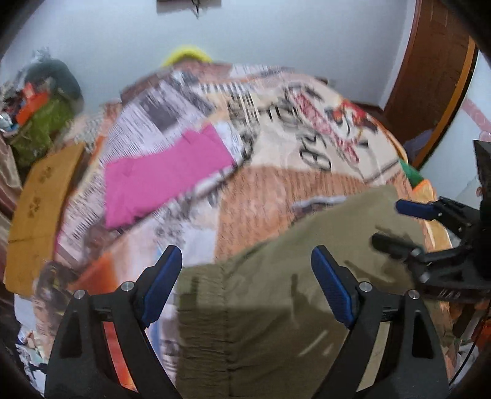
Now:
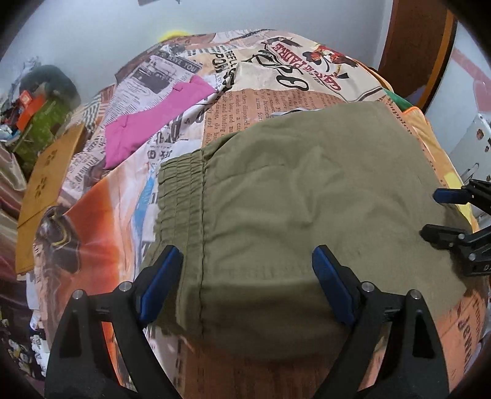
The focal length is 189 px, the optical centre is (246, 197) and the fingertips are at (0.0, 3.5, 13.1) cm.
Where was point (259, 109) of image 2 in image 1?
[280, 197]
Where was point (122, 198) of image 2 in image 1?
[128, 275]
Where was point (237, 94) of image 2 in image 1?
[257, 172]
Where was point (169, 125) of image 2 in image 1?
[179, 202]
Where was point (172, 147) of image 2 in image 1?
[182, 229]
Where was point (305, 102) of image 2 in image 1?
[325, 188]
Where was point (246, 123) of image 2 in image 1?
[264, 214]
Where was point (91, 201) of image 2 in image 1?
[94, 280]
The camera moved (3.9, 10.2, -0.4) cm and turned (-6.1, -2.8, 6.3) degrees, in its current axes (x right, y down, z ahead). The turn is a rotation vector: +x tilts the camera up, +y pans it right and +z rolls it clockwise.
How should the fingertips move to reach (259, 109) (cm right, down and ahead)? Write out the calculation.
In image 1: (280, 197)
Lens distortion: too large to triangulate
Depth by eye ≈ 26.8 cm
Right of the camera ≈ 2.0 cm
Down from the camera ≈ -13.5 cm
Offset = (right, down, depth) - fingertips = (2.0, -13.5, 26.8) - (0.0, 3.5, 13.1) = (2.0, -17.0, 13.7) cm
If I closed now, would that point be between the fingertips? no
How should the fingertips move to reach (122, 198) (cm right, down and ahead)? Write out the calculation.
In image 1: (128, 275)
Lens distortion: too large to triangulate
Depth by eye ≈ 23.7 cm
Right of the camera ≈ -18.5 cm
Down from the camera ≈ 0.2 cm
Offset = (right, down, depth) - fingertips = (-18.5, 0.2, 23.7) - (0.0, 3.5, 13.1) = (-18.5, -3.3, 10.6) cm
If I closed now, would that point be between the fingertips? no
